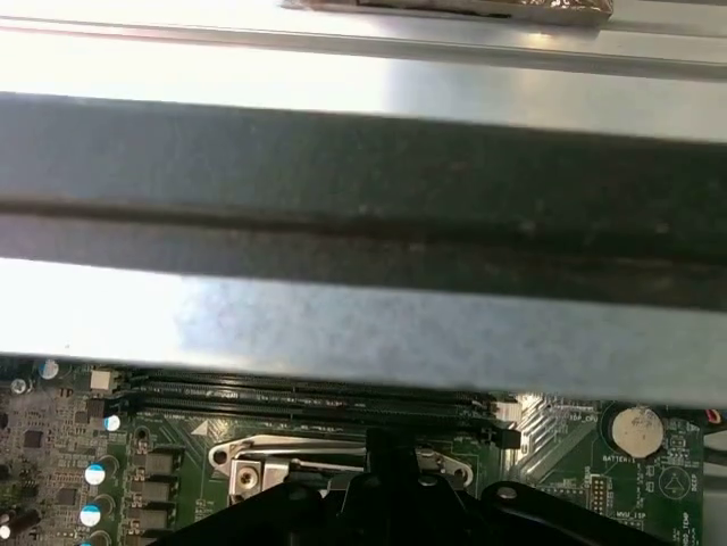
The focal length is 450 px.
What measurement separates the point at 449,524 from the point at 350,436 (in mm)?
83

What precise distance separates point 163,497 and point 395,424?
0.302ft

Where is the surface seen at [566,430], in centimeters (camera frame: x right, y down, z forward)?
(8.1, 6.0, 17.7)

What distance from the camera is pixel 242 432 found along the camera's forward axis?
17.6 centimetres

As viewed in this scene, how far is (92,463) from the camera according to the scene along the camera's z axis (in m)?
0.175

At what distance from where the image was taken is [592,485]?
17.6 cm

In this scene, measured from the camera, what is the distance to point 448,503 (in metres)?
0.104

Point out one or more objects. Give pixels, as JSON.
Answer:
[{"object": "case wall", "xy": [364, 205]}]

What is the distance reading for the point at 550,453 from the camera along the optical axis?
17.6 cm

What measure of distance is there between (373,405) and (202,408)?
0.220 feet

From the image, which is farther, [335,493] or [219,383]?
[219,383]

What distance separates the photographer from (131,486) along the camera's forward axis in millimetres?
174

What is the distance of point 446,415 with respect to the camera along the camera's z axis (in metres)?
0.173

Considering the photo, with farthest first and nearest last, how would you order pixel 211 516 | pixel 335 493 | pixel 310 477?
pixel 310 477
pixel 335 493
pixel 211 516

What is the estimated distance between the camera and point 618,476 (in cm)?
17.6

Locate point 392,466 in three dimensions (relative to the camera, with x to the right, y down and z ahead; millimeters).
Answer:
(9, 51, 121)

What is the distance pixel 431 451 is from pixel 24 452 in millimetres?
159
